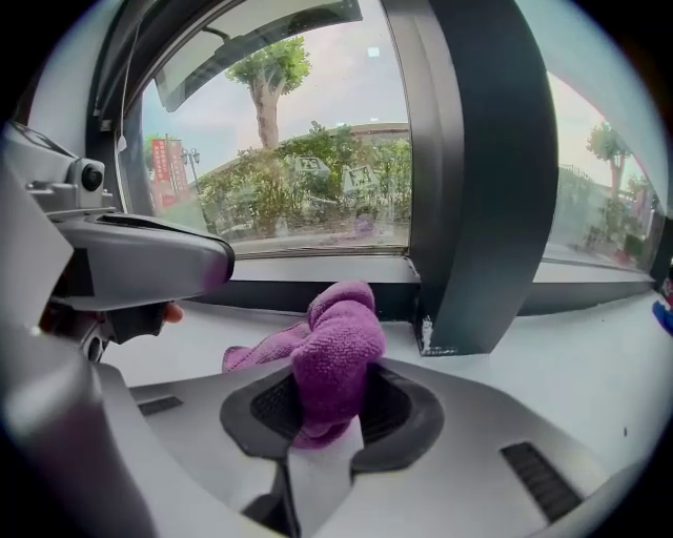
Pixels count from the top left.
### How far from the camera would you say the spot at (460, 286) is?
approximately 8.6 cm

### How far from the camera would you say the cloth at (334, 346) is?
approximately 7.3 cm

### How far from the camera would you say the frame rail at (306, 298) is?
approximately 17.6 cm

### How far from the camera would you say the spot at (238, 329) is?
approximately 18.0 cm

### How far from the camera would you say the spot at (324, 269) is?
approximately 18.6 cm

### How far from the camera would you say the spot at (236, 293) is?
approximately 20.1 cm

